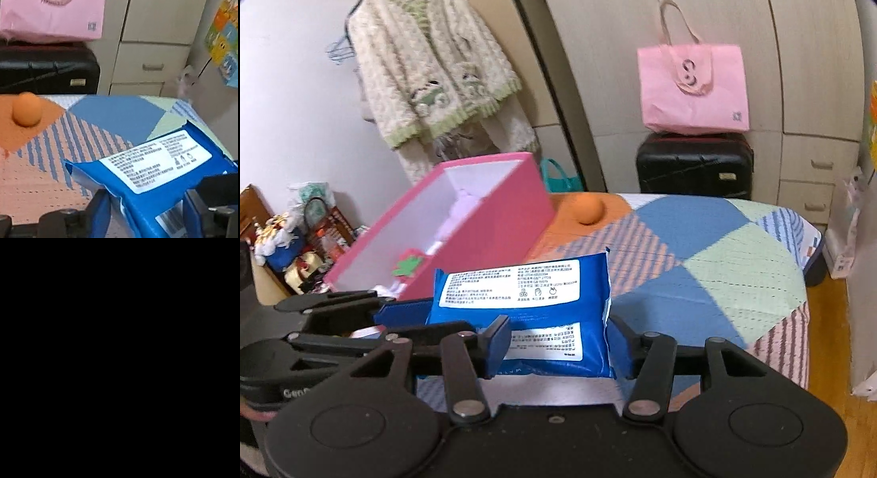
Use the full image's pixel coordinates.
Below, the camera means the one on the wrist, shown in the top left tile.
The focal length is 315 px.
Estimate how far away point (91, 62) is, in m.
0.950
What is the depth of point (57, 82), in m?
0.907
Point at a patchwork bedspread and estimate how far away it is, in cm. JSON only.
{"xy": [55, 153], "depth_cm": 36.7}
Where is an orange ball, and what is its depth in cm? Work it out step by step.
Position in the image: (26, 110)
Endpoints: (27, 92), (27, 127)
Apparent span = 127 − 92 = 35 px
Real span ≈ 4.5 cm
Distance from the camera = focal length × real span / apparent span = 315 × 4.5 / 35 = 40.5 cm
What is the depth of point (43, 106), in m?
0.441
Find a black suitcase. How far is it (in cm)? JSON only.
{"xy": [40, 71], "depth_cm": 86.9}
